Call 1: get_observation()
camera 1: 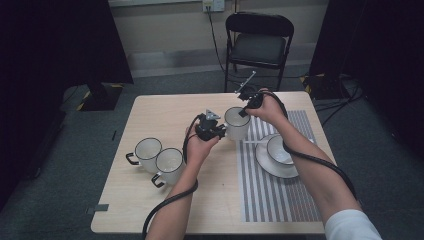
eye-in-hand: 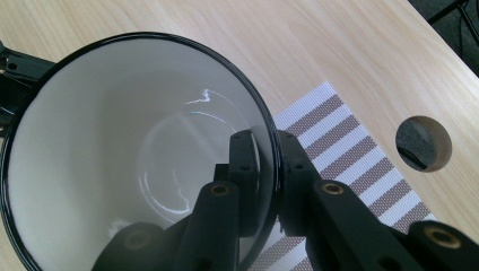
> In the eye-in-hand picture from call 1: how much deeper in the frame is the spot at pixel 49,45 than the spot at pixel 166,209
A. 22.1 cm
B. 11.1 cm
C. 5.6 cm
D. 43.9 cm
C.
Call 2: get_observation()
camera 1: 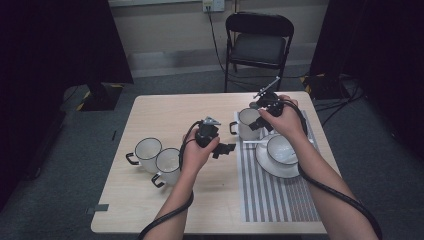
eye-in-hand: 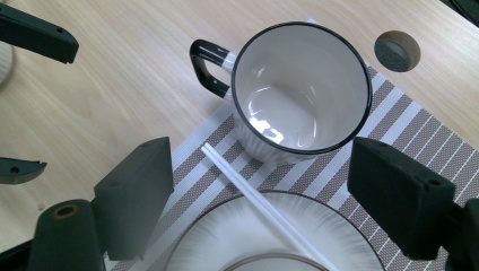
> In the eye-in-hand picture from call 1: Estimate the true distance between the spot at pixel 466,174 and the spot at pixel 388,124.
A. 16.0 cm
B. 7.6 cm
B.
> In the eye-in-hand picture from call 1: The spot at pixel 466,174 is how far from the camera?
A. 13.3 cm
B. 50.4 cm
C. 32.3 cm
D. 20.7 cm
D.
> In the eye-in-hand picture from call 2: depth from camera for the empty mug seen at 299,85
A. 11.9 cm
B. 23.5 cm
B.
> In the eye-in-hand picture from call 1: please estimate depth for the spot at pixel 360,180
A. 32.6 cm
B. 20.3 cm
B.
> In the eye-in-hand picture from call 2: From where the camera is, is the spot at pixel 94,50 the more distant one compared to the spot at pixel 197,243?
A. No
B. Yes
B.
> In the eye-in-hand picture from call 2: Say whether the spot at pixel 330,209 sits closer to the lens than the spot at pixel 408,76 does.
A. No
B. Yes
B.
